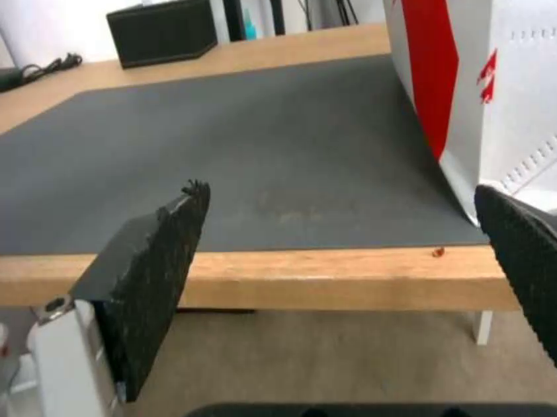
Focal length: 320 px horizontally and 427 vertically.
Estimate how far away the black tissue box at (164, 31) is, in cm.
71.3
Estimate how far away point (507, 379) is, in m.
0.979
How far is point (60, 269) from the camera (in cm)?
26.7
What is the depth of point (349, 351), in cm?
110.9
